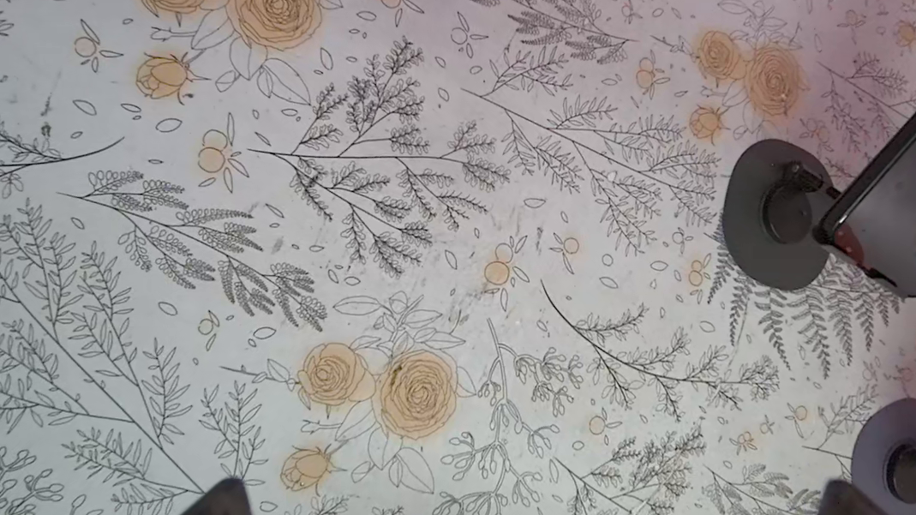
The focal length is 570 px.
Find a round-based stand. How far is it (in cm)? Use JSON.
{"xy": [780, 197], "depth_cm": 33.0}
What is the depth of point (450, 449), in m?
0.27
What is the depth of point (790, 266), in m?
0.34
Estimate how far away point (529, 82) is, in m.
0.29
